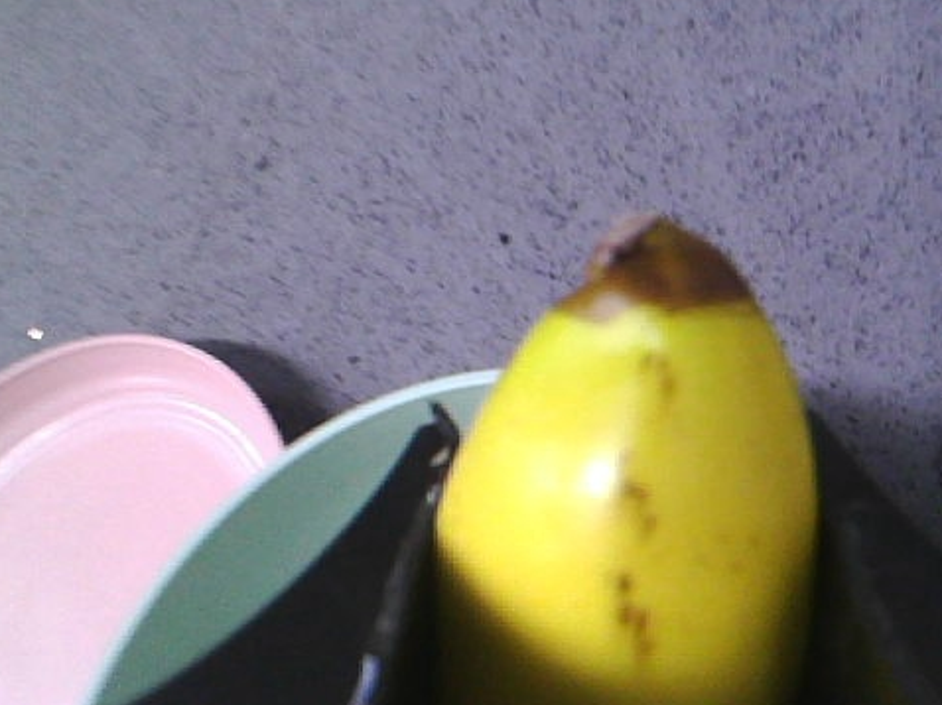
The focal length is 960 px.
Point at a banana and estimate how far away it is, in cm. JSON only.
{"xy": [627, 512], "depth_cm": 7.7}
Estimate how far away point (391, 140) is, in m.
0.41
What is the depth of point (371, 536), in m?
0.09
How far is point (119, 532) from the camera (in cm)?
34.6
